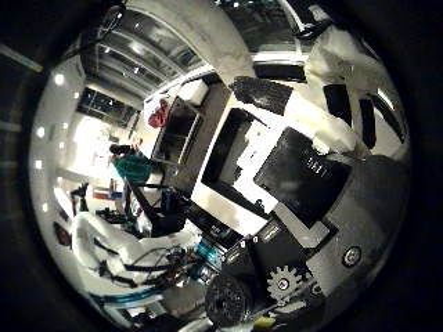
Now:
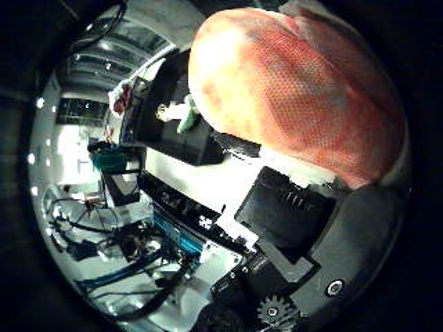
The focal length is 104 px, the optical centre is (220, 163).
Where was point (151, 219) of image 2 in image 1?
[195, 246]
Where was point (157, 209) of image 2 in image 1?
[205, 240]
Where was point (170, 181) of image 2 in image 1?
[223, 218]
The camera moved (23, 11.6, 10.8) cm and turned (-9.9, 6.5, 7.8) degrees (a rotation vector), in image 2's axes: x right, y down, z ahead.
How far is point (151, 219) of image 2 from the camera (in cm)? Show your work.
Match in image 1: (195, 246)
Lens distortion: too large to triangulate
Estimated depth ≈ 46.6 cm
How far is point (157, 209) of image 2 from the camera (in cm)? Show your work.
Match in image 1: (205, 240)
Lens distortion: too large to triangulate
Estimated depth ≈ 44.7 cm
